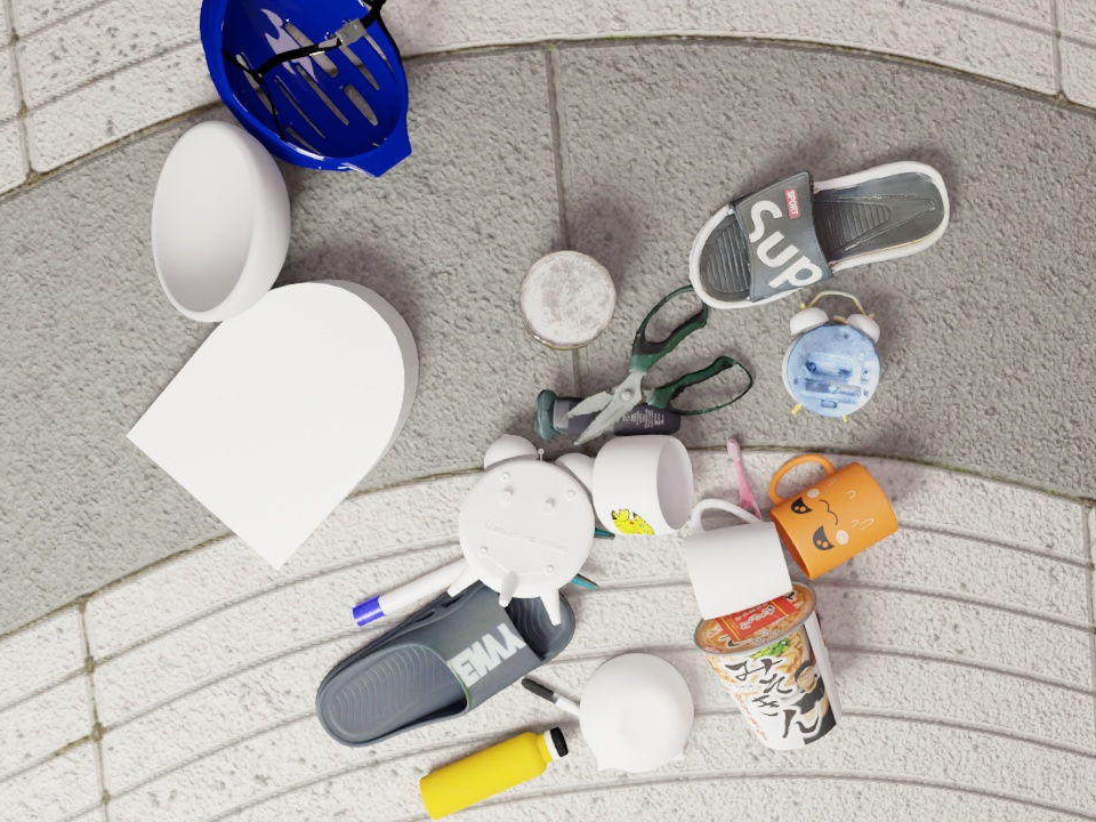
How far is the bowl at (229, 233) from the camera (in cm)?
94.9
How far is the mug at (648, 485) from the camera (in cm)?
99.0
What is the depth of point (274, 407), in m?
0.978
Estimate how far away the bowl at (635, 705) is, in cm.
101.5
